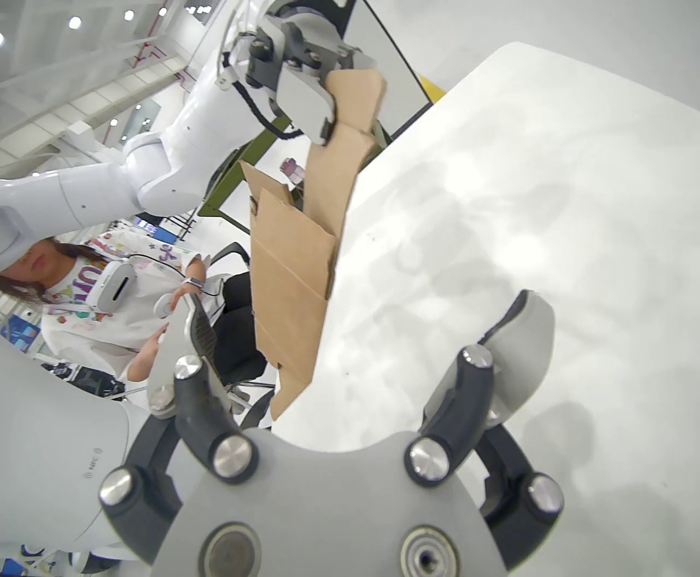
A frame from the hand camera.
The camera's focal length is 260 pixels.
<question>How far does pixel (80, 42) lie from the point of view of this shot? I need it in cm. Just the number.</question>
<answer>378.4</answer>
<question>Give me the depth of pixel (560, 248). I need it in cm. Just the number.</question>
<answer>22.2</answer>
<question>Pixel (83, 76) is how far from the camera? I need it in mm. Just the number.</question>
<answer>4256</answer>
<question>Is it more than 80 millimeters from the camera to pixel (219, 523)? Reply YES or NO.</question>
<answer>NO.</answer>
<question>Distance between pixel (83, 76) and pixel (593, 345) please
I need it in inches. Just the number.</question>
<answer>288.8</answer>
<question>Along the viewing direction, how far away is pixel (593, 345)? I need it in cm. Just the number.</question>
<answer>17.7</answer>
